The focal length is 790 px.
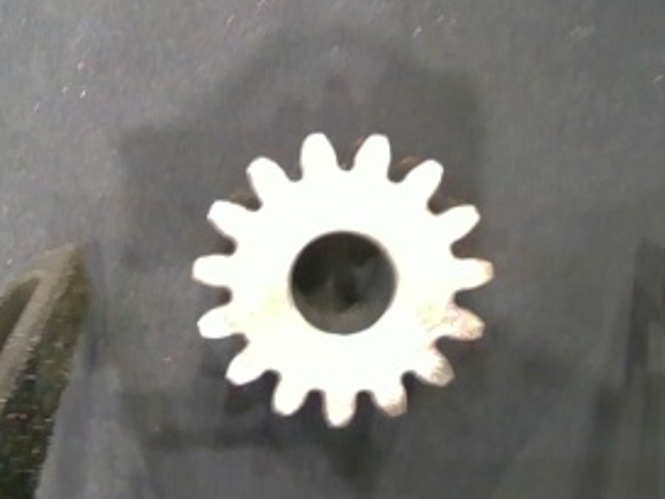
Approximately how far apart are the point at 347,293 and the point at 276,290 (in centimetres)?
2.6

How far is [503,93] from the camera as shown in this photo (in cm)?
13.4

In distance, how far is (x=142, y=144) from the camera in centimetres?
13.3

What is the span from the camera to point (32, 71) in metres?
0.131

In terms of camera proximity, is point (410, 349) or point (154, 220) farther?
point (154, 220)

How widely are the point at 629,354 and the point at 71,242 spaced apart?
3.89 inches

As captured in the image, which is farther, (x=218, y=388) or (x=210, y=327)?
(x=218, y=388)

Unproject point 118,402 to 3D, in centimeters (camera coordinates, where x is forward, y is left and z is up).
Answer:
(13.8, 3.8, -2.7)

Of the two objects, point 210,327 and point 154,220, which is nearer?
point 210,327

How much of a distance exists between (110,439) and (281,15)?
0.079 m

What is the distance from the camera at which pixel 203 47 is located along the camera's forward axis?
131 millimetres

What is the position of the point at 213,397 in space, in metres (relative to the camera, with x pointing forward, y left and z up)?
(0.138, 0.021, -0.026)

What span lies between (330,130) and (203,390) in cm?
5.0

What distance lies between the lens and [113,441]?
13.9cm

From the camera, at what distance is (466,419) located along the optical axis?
140 mm

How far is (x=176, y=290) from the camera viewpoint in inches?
5.34

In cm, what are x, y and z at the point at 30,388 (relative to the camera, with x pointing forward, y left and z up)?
(9.8, 3.8, -1.8)

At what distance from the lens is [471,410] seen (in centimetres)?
14.0

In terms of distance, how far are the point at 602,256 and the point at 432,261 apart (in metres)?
0.044

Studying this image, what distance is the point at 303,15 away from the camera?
0.131 metres

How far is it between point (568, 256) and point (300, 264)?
4.6cm
